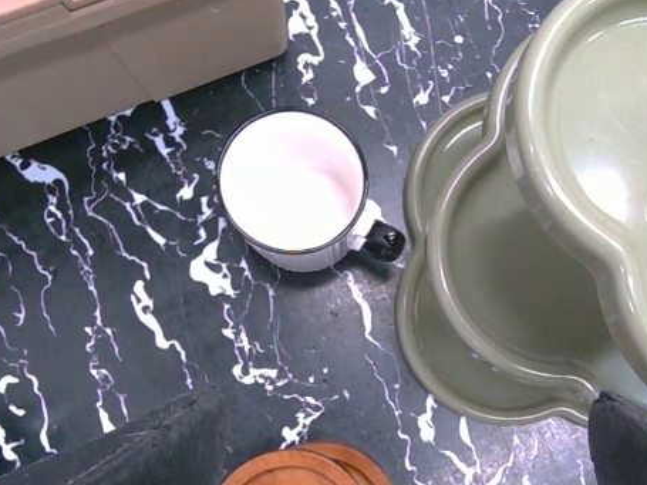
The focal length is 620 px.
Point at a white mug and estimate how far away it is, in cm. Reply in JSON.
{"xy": [303, 214], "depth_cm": 36.0}
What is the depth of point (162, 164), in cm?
44.8
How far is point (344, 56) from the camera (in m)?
0.467
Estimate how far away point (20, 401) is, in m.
0.429
